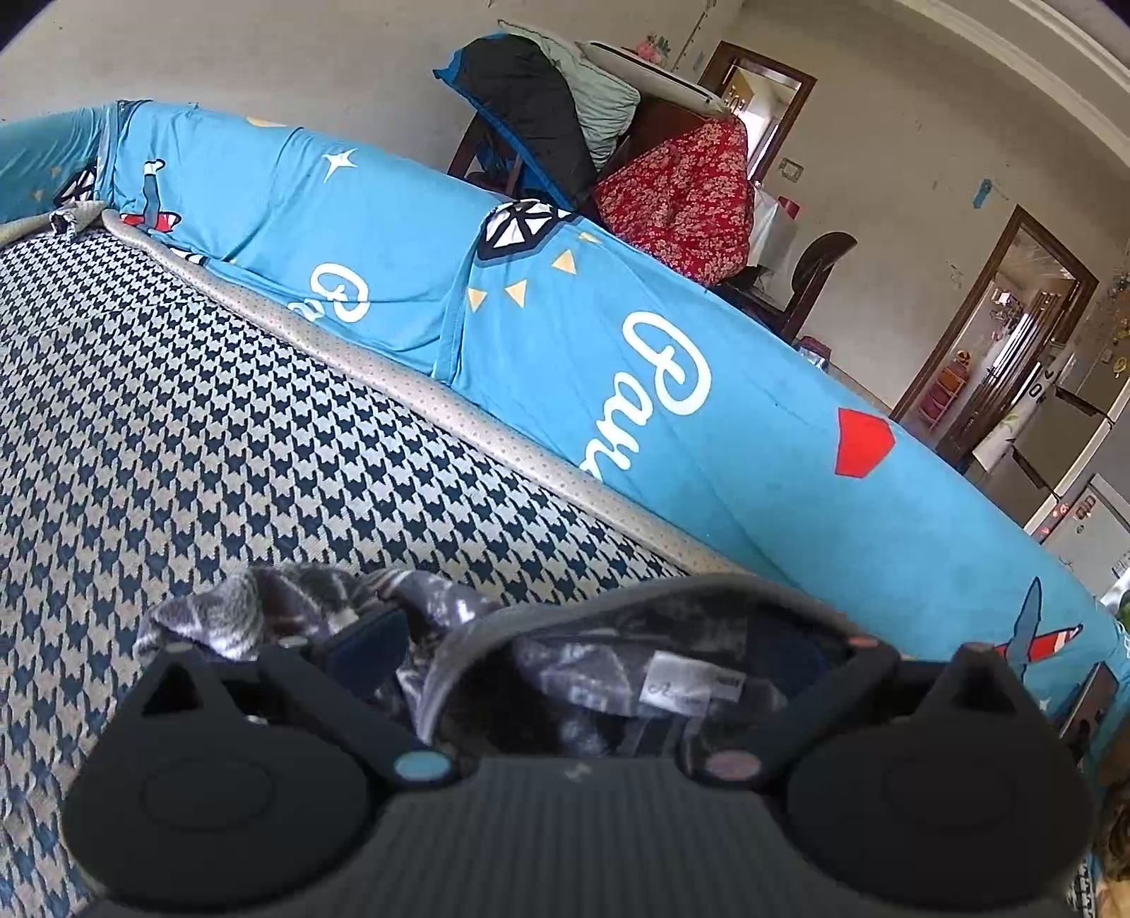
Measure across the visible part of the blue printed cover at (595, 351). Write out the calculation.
True span: about 18.1 cm
Opposite edges: (548, 451), (643, 253)
Span in pixels = sqrt((643 - 548)^2 + (451 - 253)^2) = 220 px
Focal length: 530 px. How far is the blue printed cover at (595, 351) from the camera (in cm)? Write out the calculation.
Depth = focal length * true span / span in pixels = 530 * 18.1 / 220 = 43.6 cm
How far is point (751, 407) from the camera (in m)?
0.388
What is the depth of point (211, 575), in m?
0.235
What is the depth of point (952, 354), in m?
3.092
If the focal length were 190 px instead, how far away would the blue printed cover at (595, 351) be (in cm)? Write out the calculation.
Depth = focal length * true span / span in pixels = 190 * 18.1 / 220 = 15.6 cm
